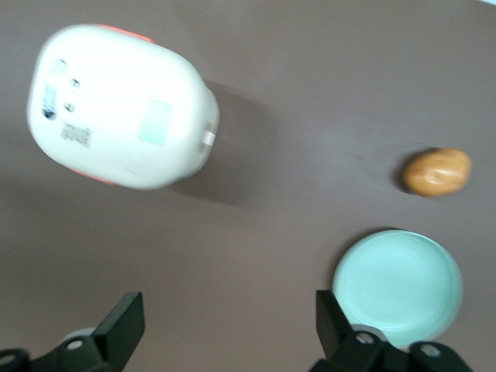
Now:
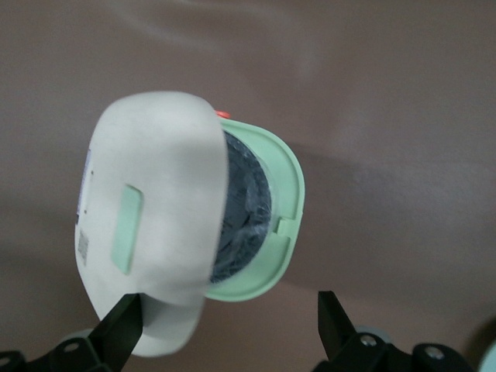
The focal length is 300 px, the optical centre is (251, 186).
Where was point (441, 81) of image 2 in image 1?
[339, 41]
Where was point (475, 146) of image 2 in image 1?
[358, 97]
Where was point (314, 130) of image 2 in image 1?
[235, 70]
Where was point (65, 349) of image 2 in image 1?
on the gripper
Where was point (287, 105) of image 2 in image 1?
[214, 46]
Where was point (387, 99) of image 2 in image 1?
[296, 51]
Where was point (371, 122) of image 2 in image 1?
[282, 69]
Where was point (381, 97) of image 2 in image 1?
[292, 48]
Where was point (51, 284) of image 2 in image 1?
out of view
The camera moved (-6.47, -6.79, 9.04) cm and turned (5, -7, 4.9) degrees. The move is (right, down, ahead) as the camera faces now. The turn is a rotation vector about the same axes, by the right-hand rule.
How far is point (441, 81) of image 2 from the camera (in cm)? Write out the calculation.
In image 1: (339, 41)
Lens distortion: small
With the camera's turn undone = (339, 41) rotated by (-5, 7, -4.9) degrees = (364, 58)
Shift in x = 364 - 441 = -77 px
Pixels from centre = 364 - 251 = 113 px
Depth = (focal length · move right - pixels from centre · move ahead) / shift = (300 · (-6.47) - 113 · 9.04) / (-77) = (-1941 - 1021.52) / (-77) = -2962.52 / (-77) = 38.5 cm
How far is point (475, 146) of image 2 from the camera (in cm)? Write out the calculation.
In image 1: (358, 97)
Lens distortion: small
With the camera's turn undone = (358, 97) rotated by (-5, 7, -4.9) degrees = (391, 111)
Shift in x = 391 - 475 = -84 px
Pixels from centre = 391 - 251 = 140 px
Depth = (focal length · move right - pixels from centre · move ahead) / shift = (300 · (-6.47) - 140 · 9.04) / (-84) = (-1941 - 1265.6) / (-84) = -3206.6 / (-84) = 38.2 cm
